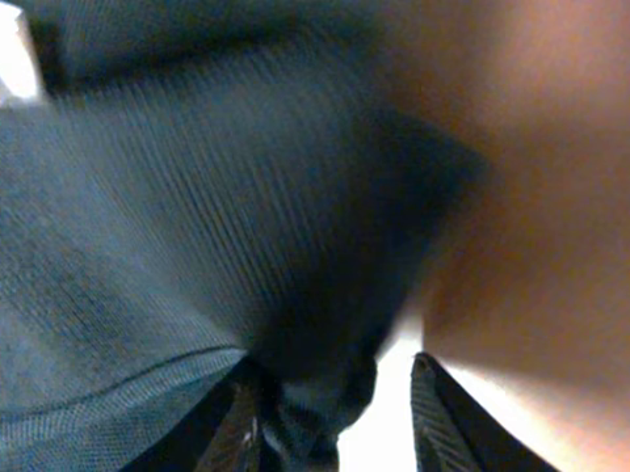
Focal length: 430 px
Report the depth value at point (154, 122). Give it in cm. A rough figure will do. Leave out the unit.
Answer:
10
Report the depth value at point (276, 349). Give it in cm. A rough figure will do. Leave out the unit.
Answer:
10
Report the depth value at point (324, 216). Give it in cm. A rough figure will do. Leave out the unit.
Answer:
10
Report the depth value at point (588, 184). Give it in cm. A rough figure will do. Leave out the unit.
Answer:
9
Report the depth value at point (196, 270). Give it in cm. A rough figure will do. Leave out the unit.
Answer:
10
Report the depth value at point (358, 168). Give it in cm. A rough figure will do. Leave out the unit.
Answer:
9
